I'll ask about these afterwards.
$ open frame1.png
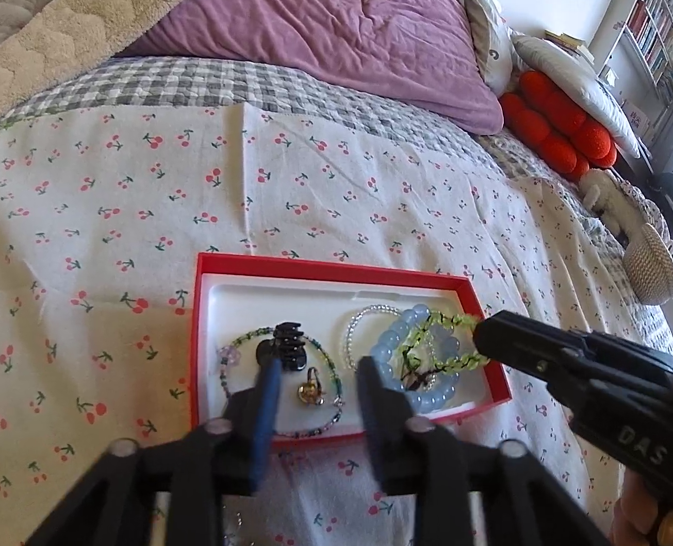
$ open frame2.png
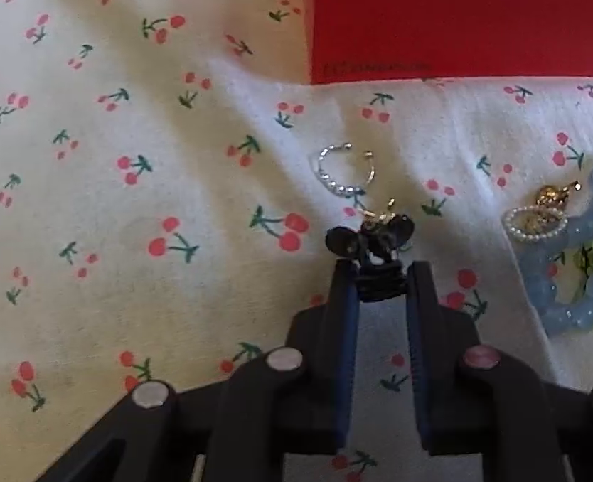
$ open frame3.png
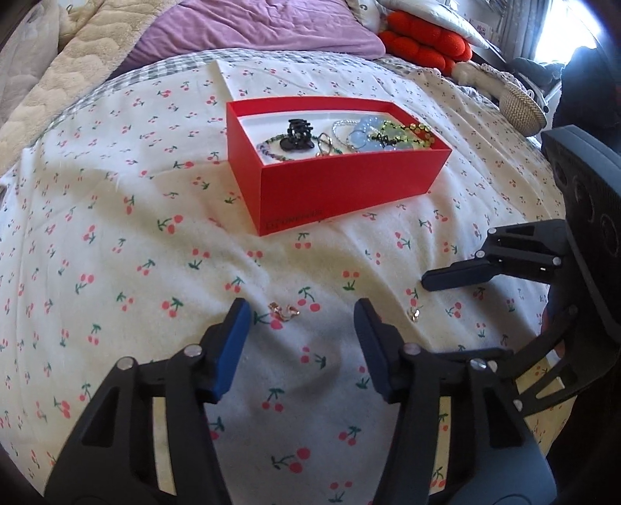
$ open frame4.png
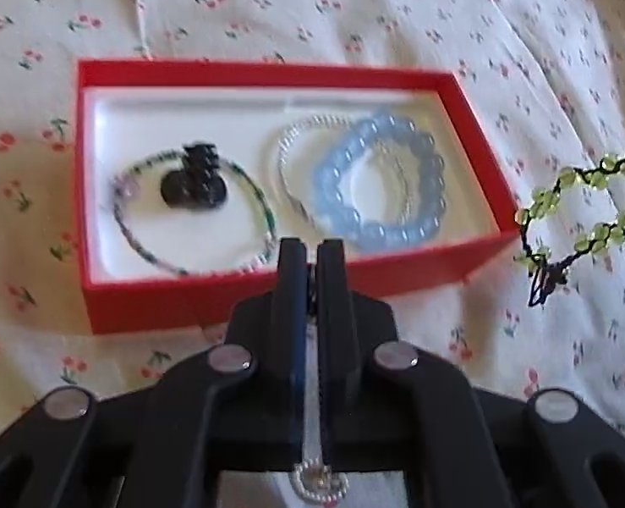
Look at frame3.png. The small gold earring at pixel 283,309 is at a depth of 0.12 m.
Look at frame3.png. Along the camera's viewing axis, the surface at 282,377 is 0.10 m out.
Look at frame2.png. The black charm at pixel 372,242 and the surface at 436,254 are 0.03 m apart.
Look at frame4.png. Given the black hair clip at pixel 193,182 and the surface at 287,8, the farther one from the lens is the surface at 287,8.
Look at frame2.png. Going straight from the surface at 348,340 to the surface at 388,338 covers 0.04 m.
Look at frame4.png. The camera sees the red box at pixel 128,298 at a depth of 0.16 m.
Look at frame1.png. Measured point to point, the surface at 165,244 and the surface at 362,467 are 0.19 m apart.
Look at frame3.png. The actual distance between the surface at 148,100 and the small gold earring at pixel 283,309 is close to 0.29 m.
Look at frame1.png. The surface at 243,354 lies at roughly 0.14 m from the camera.
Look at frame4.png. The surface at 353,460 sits 0.07 m from the camera.
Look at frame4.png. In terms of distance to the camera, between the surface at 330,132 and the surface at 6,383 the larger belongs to the surface at 330,132.
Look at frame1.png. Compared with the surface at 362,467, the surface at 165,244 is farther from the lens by 0.04 m.
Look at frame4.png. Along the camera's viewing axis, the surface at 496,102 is 0.32 m out.
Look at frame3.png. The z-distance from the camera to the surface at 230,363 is 0.08 m.
